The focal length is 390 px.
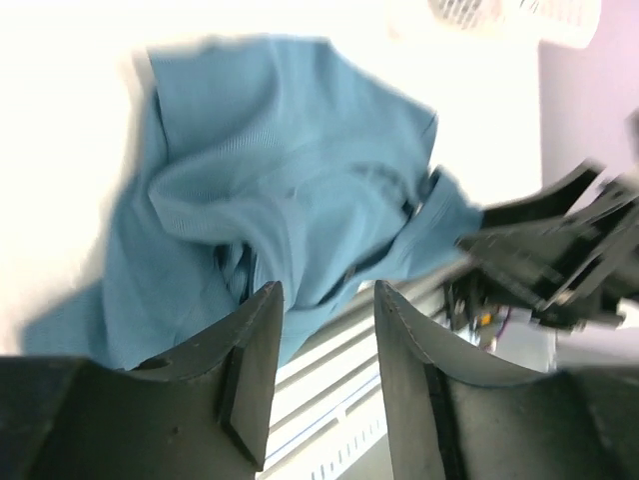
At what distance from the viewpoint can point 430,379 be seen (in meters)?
0.068

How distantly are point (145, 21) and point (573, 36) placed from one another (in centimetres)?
58.3

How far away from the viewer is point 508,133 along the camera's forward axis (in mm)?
591

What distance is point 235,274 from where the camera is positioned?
0.837 ft

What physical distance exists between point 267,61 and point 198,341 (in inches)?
7.61

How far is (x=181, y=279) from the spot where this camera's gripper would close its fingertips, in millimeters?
114

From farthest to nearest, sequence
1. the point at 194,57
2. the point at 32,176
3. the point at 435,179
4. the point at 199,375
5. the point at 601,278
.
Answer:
the point at 435,179, the point at 601,278, the point at 194,57, the point at 32,176, the point at 199,375

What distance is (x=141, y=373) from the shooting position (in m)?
0.065

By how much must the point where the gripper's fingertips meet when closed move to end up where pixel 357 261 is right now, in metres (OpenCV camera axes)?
(0.028, -0.001, 0.187)

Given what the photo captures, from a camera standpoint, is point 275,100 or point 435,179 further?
point 435,179

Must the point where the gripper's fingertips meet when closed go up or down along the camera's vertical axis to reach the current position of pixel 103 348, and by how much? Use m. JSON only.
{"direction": "down", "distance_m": 0.036}

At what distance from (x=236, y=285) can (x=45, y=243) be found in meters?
0.107

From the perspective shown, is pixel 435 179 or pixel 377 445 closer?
pixel 435 179

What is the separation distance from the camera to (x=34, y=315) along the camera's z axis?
0.640ft

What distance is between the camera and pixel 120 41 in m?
0.216

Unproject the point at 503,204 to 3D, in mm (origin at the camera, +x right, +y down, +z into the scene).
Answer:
(160, -32, 346)

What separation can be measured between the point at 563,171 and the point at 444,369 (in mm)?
754

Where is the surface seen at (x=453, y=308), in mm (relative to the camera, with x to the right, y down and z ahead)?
(159, 83, 478)

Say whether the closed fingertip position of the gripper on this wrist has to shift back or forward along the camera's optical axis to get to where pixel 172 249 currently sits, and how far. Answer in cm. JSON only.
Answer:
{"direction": "forward", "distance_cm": 7.6}

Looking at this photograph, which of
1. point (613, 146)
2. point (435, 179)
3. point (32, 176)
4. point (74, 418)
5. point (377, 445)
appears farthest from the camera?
point (613, 146)

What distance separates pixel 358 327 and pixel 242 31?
0.265 metres

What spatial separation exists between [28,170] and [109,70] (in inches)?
2.72

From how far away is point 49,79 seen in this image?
0.195 meters

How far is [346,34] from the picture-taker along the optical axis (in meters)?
0.339

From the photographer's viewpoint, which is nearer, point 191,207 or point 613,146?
point 191,207

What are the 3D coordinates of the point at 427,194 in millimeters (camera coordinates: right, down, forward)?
(94, -42, 355)

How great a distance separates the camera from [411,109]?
35.5cm
